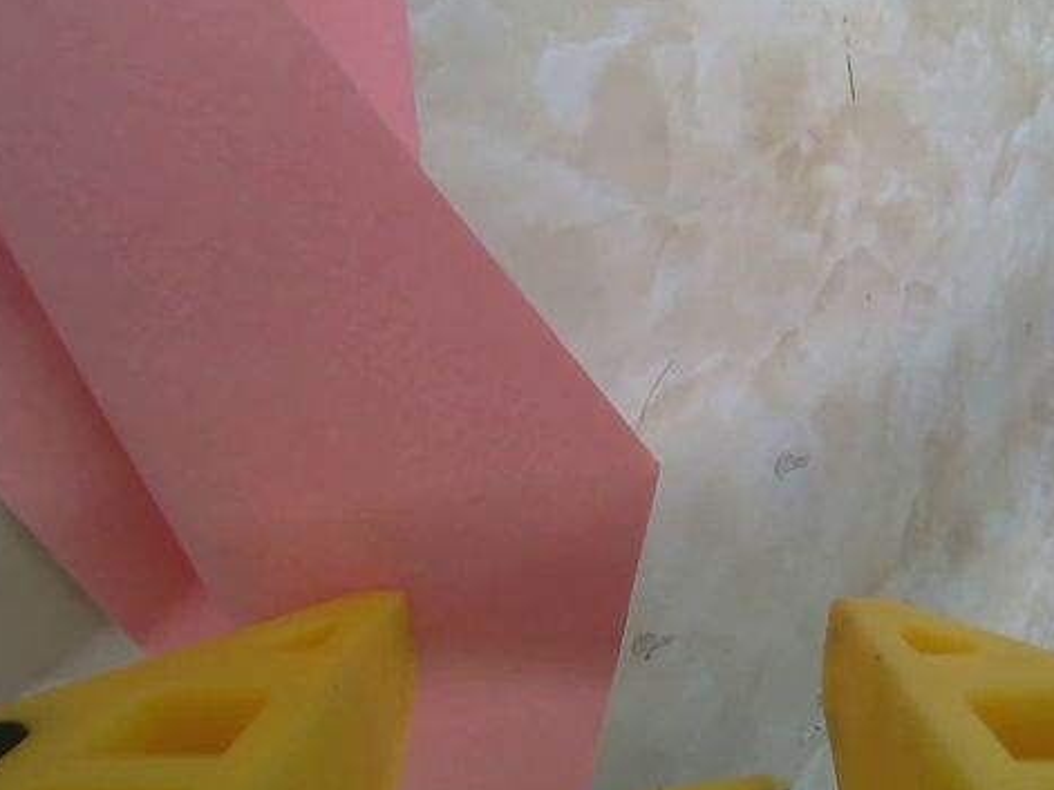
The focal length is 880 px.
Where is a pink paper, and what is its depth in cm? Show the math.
Pixel: (343, 403)
Endpoints: (105, 413), (422, 173)
Size in the image = √((422 − 105)² + (413 − 173)²) = 398 px
Real size ≈ 4.1 cm
Depth = focal length × real size ÷ size in the image = 880 × 4.1 ÷ 398 = 9.1 cm
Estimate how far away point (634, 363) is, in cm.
15.8
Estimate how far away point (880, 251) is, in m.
0.219
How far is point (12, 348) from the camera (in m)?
0.088
